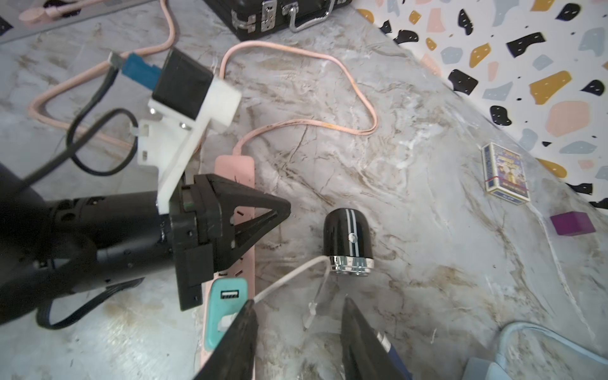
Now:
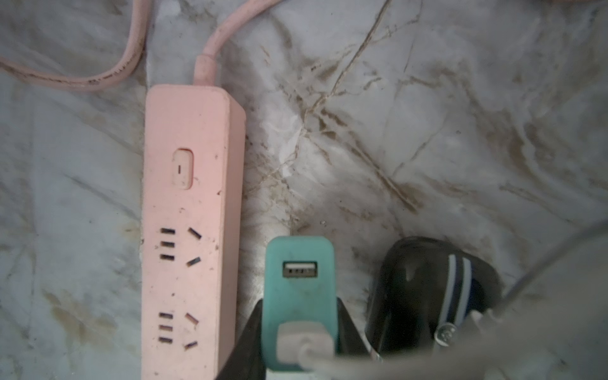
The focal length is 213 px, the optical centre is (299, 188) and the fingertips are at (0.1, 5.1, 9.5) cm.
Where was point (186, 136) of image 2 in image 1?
[236, 172]
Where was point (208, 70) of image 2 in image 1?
[239, 152]
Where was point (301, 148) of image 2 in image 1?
[279, 184]
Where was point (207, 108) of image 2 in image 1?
[244, 162]
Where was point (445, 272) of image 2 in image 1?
[345, 214]
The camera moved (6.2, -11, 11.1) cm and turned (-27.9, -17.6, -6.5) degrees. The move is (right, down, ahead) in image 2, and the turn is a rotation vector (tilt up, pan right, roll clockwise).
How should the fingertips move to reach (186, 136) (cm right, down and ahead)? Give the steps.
Same point in image 1: (236, 172)
Lens distortion: small
Without the rotation = (236, 172) rotated by (27.9, 17.6, 6.5) degrees = (308, 52)
Disparity in x = 308 − 186 = 122 px
Pixels from centre = 308 − 299 = 9 px
Depth = (focal length × move right − pixels from centre × move ahead) / disparity = (213 × 6.2 − 9 × 11.1) / 122 = (1320.6 − 99.9) / 122 = 1220.7 / 122 = 10.0 cm
Right of the camera = (x − centre x) × depth / focal length = (186 − 299) × 10.0 / 213 = -5.3 cm
Down from the camera = (y − centre y) × depth / focal length = (136 − 188) × 10.0 / 213 = -2.4 cm
Offset = (right, down, depth) − fingertips = (-5.3, -2.4, 10.0) − (0.1, 5.1, 9.5) = (-5.4, -7.5, 0.5) cm
If I closed now, would that point be between the fingertips? no
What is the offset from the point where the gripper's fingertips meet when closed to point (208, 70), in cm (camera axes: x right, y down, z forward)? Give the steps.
Same point in image 1: (239, 152)
Lens distortion: small
Without the rotation = (239, 152) rotated by (27.9, 17.6, 6.5) degrees = (313, 24)
Disparity in x = 313 − 208 = 105 px
Pixels from centre = 313 − 299 = 14 px
Depth = (focal length × move right − pixels from centre × move ahead) / disparity = (213 × 6.2 − 14 × 11.1) / 105 = (1320.6 − 155.4) / 105 = 1165.2 / 105 = 11.1 cm
Right of the camera ≈ -4.7 cm
Down from the camera ≈ -5.8 cm
Offset = (right, down, depth) − fingertips = (-4.7, -5.8, 11.1) − (0.1, 5.1, 9.5) = (-4.8, -10.9, 1.6) cm
If I closed now, would that point be between the fingertips? no
